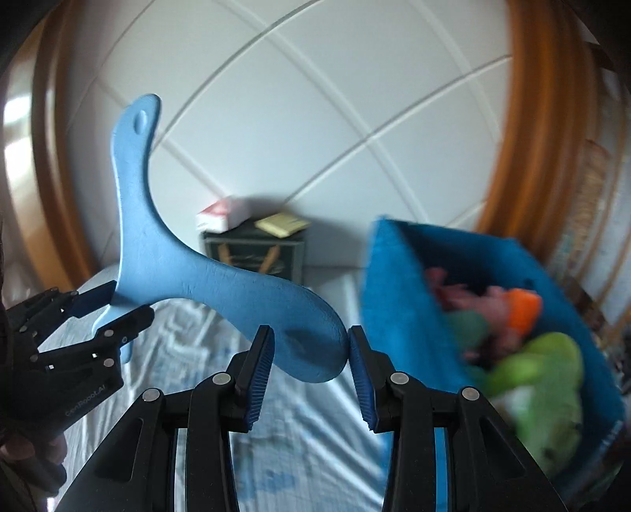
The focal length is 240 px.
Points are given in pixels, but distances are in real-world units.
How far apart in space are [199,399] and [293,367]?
0.075 m

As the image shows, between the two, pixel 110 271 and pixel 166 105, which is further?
pixel 110 271

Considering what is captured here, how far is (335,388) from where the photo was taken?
1.478ft

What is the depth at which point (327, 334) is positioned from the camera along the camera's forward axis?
11.9 centimetres

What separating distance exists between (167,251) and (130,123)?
0.105m

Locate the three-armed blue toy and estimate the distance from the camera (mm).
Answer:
(221,292), 128 mm

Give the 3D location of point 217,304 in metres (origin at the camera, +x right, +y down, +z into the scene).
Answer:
(-0.054, 0.023, 0.130)

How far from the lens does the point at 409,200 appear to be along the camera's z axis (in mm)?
692

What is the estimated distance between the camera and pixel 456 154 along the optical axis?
1.970 ft

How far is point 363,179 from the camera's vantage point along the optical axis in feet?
2.136

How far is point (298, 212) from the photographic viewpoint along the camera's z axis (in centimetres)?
69.9

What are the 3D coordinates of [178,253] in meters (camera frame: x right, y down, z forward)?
(-0.081, -0.007, 0.132)

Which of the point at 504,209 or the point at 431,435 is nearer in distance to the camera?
the point at 431,435

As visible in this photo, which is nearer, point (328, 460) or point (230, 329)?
point (328, 460)

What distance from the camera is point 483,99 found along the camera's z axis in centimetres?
48.5

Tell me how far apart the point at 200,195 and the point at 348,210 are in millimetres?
441

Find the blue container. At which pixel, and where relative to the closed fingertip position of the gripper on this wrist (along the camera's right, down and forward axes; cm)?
(398,299), offset (12.1, 1.4, 20.2)

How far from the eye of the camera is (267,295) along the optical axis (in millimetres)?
121

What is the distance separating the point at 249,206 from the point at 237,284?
1.966ft
